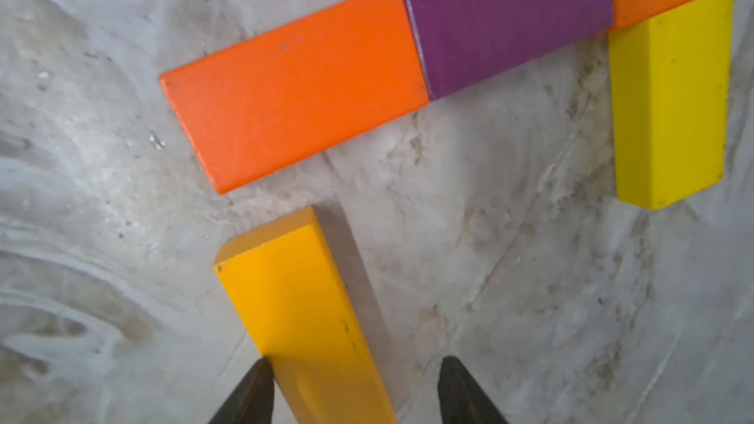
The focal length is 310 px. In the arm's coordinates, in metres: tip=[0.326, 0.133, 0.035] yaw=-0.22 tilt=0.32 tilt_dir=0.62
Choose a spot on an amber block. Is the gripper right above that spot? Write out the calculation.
Amber block: at (306, 329)
Going straight down, the gripper lands at: (356, 361)
Error right in the picture ≈ -0.016 m
Error up in the picture ≈ 0.013 m
Picture right, in the arm's axes = (cos(yaw), sin(yaw)) = (cos(-0.22), sin(-0.22)) = (0.976, -0.218)
Picture up, in the arm's axes = (-sin(yaw), cos(yaw)) = (0.218, 0.976)
Move = error right × picture right + error up × picture up = -0.016 × (0.976, -0.218) + 0.013 × (0.218, 0.976) = (-0.013, 0.016) m
New position = tip + move = (0.326, 0.133) + (-0.013, 0.016) = (0.313, 0.149) m
Length of the move = √((-0.013)² + 0.016²) = 0.021 m
Lined up (within 0.02 m)? 0.021 ≥ 0.02, so no
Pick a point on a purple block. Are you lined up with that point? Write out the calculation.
Purple block: at (507, 16)
Going straight down, the gripper lands at: (356, 361)
Error right in the picture ≈ 0.039 m
Error up in the picture ≈ 0.096 m
Picture right, in the arm's axes = (cos(yaw), sin(yaw)) = (cos(-0.22), sin(-0.22)) = (0.976, -0.218)
Picture up, in the arm's axes = (-sin(yaw), cos(yaw)) = (0.218, 0.976)
Move = error right × picture right + error up × picture up = 0.039 × (0.976, -0.218) + 0.096 × (0.218, 0.976) = (0.059, 0.085) m
New position = tip + move = (0.326, 0.133) + (0.059, 0.085) = (0.385, 0.218) m
Length of the move = √(0.059² + 0.085²) = 0.103 m
Lined up (within 0.02 m)? 0.103 ≥ 0.02, so no
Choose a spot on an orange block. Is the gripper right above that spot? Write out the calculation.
Orange block: at (296, 84)
Going straight down, the gripper lands at: (356, 361)
Error right in the picture ≈ -0.016 m
Error up in the picture ≈ 0.078 m
Picture right, in the arm's axes = (cos(yaw), sin(yaw)) = (cos(-0.22), sin(-0.22)) = (0.976, -0.218)
Picture up, in the arm's axes = (-sin(yaw), cos(yaw)) = (0.218, 0.976)
Move = error right × picture right + error up × picture up = -0.016 × (0.976, -0.218) + 0.078 × (0.218, 0.976) = (0.001, 0.080) m
New position = tip + move = (0.326, 0.133) + (0.001, 0.080) = (0.327, 0.213) m
Length of the move = √(0.001² + 0.080²) = 0.080 m
Lined up (within 0.02 m)? 0.080 ≥ 0.02, so no
